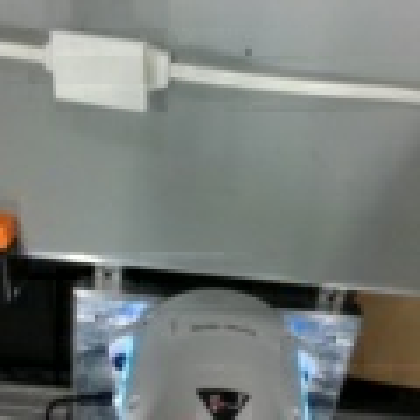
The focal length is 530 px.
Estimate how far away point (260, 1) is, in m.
0.251
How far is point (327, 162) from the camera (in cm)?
28.5
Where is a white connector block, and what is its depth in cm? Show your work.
Pixel: (113, 75)
Edges: (51, 65), (165, 79)
Span in pixels = sqrt((165 - 51)**2 + (79 - 65)**2) = 115 px
Actual span ~ 5.1 cm
Depth = focal length * actual span / span in pixels = 530 * 5.1 / 115 = 23.5 cm
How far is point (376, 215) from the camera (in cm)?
30.0
